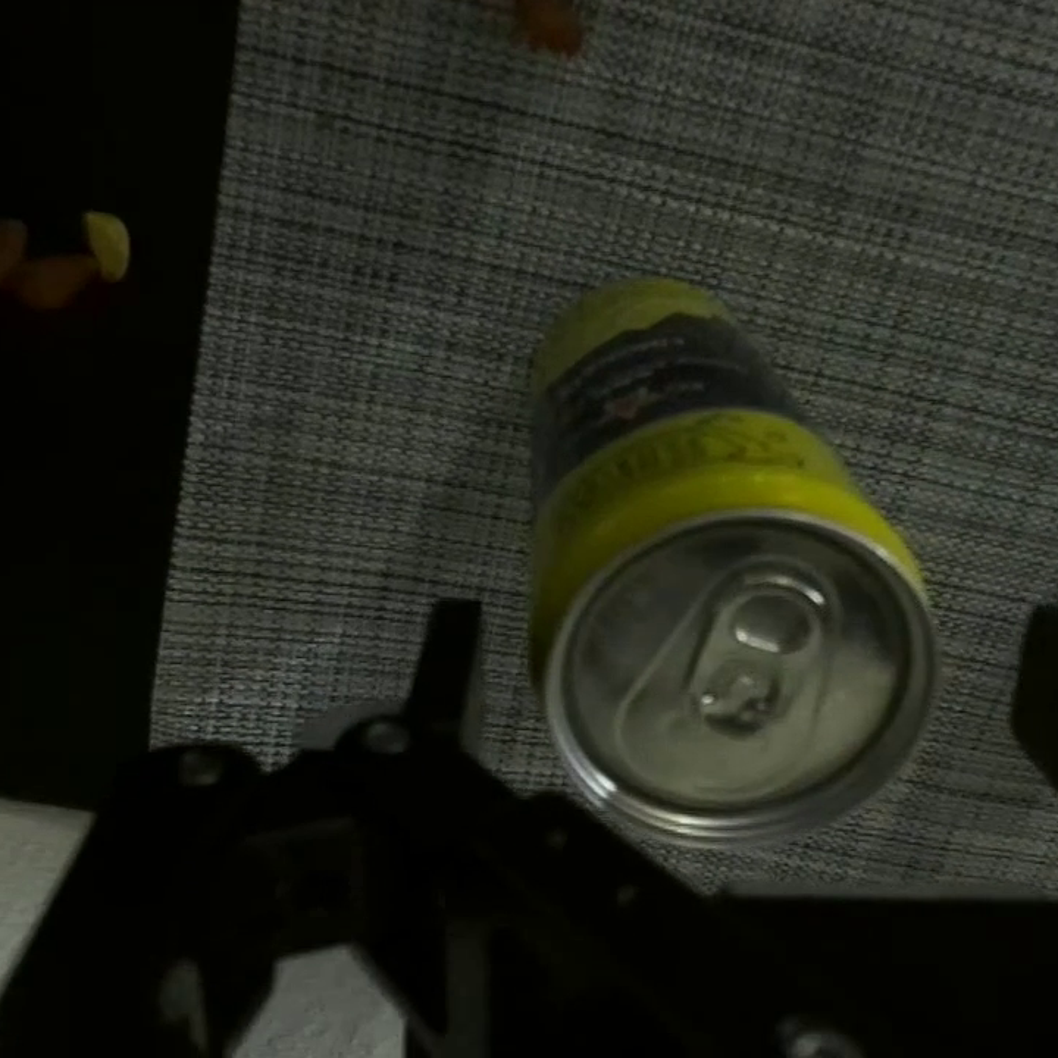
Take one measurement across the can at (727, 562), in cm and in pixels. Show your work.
True span ~ 5.4 cm
Opposite edges: (531, 562), (916, 562)
Span in the image = 916 - 531 = 385 px
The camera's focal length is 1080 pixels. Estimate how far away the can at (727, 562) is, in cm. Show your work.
Distance = focal length * true span / span in the image = 1080 * 5.4 / 385 = 15.1 cm
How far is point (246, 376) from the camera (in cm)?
27.3
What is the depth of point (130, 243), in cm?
25.9
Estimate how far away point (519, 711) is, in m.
0.31
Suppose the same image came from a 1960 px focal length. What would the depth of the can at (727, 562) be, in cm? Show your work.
Distance = focal length * true span / span in the image = 1960 * 5.4 / 385 = 27.5 cm
